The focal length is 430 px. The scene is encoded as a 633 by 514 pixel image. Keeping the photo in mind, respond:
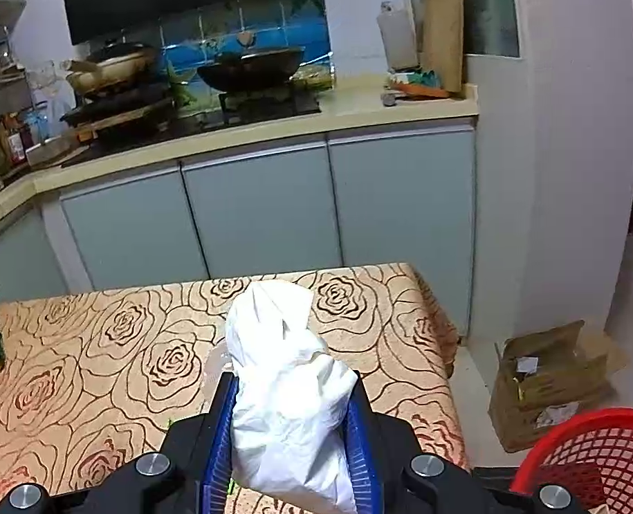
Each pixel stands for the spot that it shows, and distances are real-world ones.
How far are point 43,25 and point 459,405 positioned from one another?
195.3 cm

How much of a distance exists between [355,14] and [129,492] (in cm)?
156.2

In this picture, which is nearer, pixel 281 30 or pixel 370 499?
pixel 370 499

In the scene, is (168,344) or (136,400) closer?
(136,400)

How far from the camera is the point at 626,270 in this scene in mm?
1549

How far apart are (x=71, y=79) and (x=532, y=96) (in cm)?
120.3

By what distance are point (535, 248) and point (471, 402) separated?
1.685 ft

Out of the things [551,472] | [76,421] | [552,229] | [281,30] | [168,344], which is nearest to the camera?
[551,472]

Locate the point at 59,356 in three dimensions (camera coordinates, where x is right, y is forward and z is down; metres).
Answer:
(-0.305, 0.430, 0.116)

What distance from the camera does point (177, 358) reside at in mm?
410

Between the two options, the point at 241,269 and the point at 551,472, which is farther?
the point at 241,269

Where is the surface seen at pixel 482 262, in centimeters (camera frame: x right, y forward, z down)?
(45.9, 111.8, 1.1)

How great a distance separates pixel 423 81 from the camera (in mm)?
1101

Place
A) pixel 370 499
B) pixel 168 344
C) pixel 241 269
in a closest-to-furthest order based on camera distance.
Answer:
pixel 370 499 < pixel 168 344 < pixel 241 269

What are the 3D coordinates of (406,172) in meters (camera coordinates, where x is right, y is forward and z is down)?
(0.225, 1.037, -0.211)

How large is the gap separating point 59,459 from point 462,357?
1225 millimetres

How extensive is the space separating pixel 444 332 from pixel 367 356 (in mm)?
264

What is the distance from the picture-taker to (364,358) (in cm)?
38.0

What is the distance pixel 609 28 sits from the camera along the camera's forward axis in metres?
0.625

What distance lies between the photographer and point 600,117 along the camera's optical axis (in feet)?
2.347

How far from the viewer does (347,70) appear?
1425mm

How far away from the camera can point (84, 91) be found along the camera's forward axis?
3.467 feet

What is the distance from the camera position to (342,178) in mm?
1035
